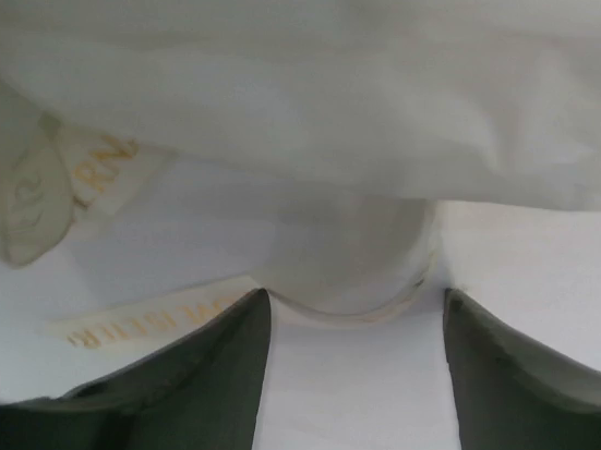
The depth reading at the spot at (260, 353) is 131 millimetres.
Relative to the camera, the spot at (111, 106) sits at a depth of 135 millimetres.
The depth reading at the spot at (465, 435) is 112 millimetres.
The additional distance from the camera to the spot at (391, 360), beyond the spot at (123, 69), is 45 millimetres.
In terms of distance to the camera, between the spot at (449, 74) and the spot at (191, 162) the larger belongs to the spot at (191, 162).
